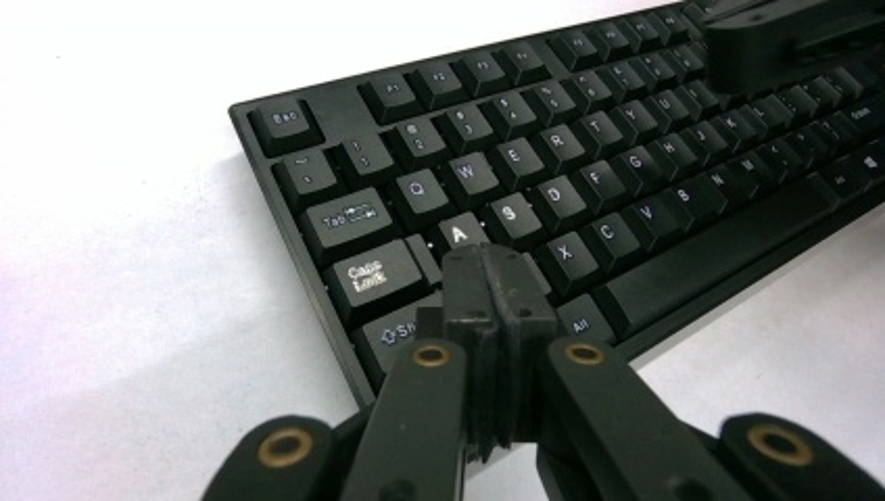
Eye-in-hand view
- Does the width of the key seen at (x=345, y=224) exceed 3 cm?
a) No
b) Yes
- a)
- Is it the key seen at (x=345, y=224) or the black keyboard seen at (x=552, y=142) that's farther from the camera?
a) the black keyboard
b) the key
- a)
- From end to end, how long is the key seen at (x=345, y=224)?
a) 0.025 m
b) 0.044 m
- a)
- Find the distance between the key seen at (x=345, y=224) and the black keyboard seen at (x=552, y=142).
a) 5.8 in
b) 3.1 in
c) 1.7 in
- b)
